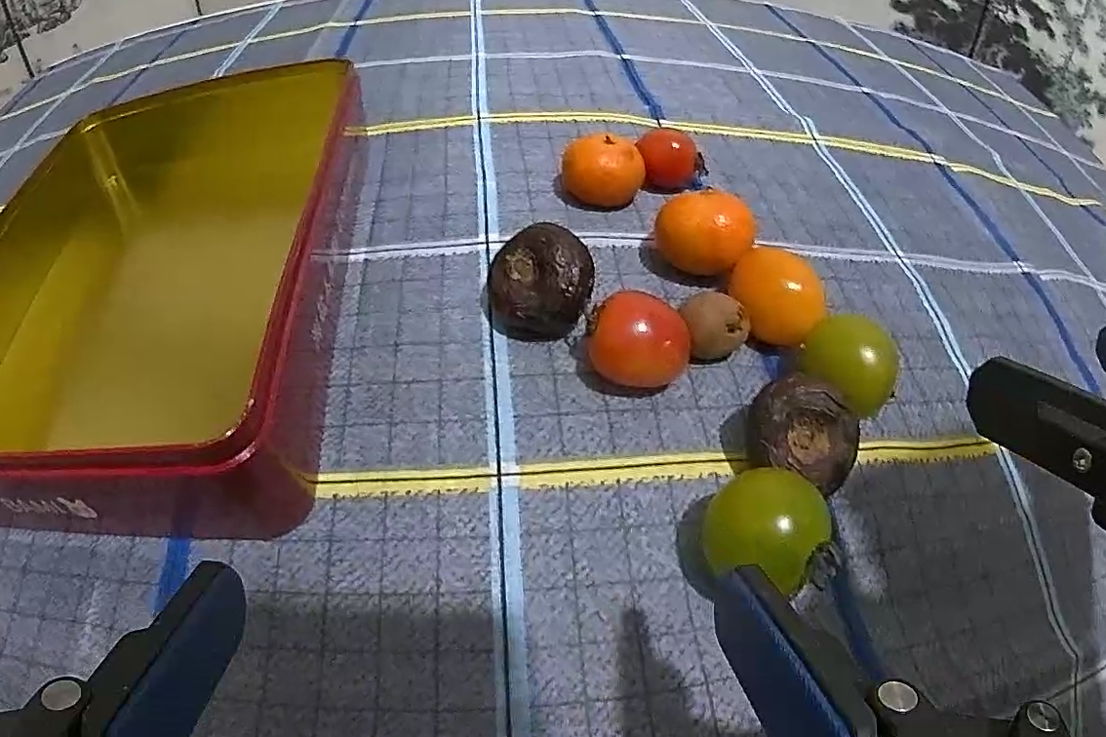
If the small brown fruit at (717, 320) tows the dark wrinkled fruit at (543, 271) behind it, which way is the pair heading in the image, right or left?
Answer:
Right
With the camera turned upside down around its lens axis, which side of the small brown fruit at (717, 320) would the dark wrinkled fruit at (543, 271) be on, right or left?
Answer:
Right
